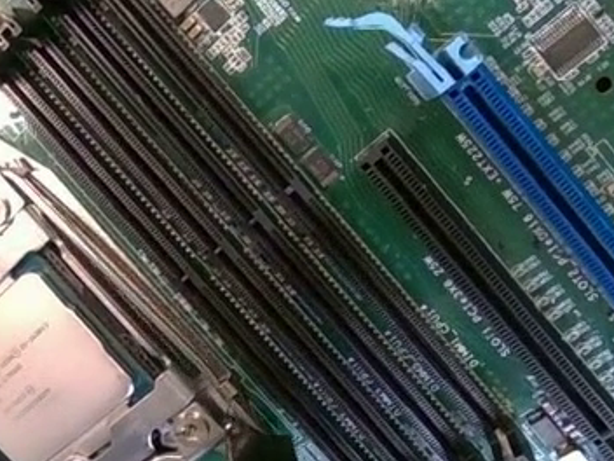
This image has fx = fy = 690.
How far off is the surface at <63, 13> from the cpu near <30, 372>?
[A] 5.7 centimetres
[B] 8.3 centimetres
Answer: B
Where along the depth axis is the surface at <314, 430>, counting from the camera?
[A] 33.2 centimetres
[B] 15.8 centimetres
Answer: B
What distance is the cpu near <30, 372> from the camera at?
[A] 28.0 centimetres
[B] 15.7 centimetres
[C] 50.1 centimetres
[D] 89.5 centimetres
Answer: B
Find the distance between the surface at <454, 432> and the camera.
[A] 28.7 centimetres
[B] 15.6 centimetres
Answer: B
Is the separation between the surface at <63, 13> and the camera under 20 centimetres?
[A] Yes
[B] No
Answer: A
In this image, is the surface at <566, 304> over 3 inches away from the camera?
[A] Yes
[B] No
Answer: A
